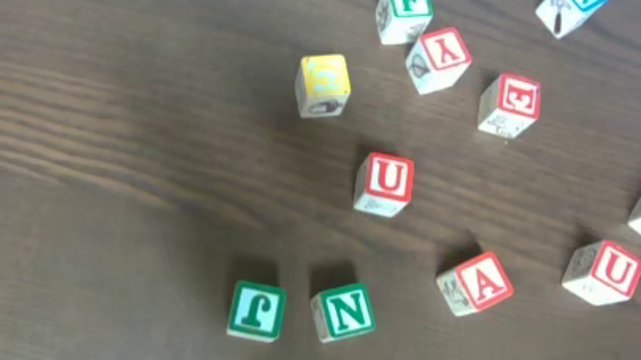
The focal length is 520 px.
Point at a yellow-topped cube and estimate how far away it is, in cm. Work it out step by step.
Location: (322, 76)
Edge pixels: (322, 56), (322, 116)
Size in the image = 116 - 56 = 60 px
Physical size: about 4.0 cm
Distance = focal length * physical size / size in the image = 520 * 4.0 / 60 = 34.7 cm
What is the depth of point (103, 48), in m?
0.370
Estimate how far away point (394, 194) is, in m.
0.330
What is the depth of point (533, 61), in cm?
40.0
